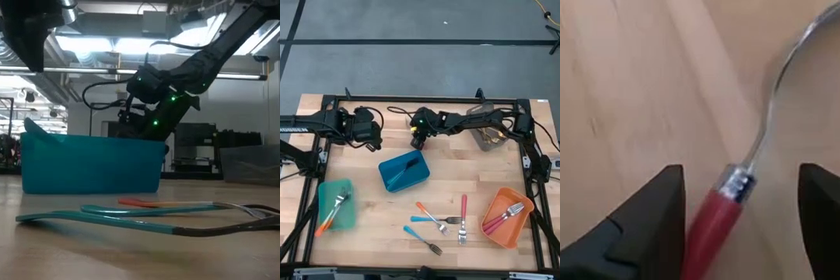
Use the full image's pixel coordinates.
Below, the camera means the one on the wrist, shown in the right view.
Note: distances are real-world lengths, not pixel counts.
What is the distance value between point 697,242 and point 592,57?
2.62 inches

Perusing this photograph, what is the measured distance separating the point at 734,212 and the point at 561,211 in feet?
0.16

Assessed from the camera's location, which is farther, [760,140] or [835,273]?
[760,140]

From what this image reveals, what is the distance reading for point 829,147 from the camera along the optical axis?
127 mm

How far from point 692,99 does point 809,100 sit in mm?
37

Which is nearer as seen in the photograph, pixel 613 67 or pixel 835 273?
pixel 835 273

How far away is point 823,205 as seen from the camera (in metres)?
0.09

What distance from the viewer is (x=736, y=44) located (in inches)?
5.31

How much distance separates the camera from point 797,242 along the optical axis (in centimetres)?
11.9

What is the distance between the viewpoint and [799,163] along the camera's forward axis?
125mm

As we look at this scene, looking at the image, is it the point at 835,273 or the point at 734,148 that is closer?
the point at 835,273

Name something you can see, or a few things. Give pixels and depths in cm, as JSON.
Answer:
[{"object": "fork", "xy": [734, 185], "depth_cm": 11.6}]

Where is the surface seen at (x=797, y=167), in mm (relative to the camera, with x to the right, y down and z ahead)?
(29, 8, 125)

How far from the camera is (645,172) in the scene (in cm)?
12.3

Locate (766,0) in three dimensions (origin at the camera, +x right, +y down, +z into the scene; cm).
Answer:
(2.2, -4.7, 13.9)

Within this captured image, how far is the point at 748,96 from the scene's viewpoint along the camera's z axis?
0.13 meters

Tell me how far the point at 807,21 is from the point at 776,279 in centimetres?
8.2

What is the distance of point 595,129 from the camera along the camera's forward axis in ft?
0.41
